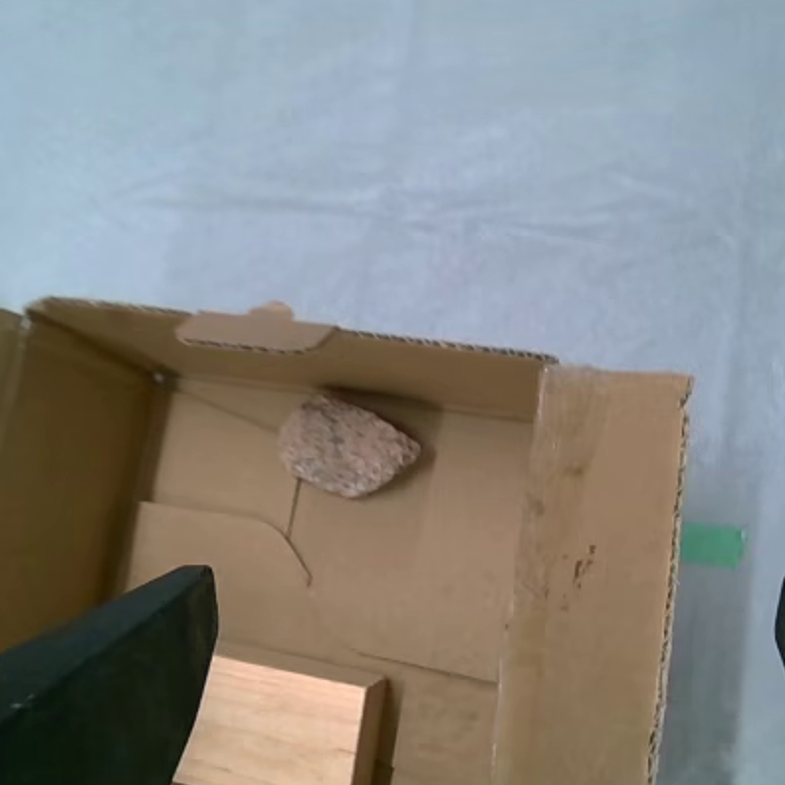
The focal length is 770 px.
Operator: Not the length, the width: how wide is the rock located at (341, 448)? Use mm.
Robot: Maybe 61 millimetres.
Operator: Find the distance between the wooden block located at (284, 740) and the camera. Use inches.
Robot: It's about 13.2 inches away.
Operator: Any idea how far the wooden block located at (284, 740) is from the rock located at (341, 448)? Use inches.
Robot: Close to 5.3 inches.
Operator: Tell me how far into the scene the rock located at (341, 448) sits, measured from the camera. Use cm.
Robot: 36.7 centimetres.
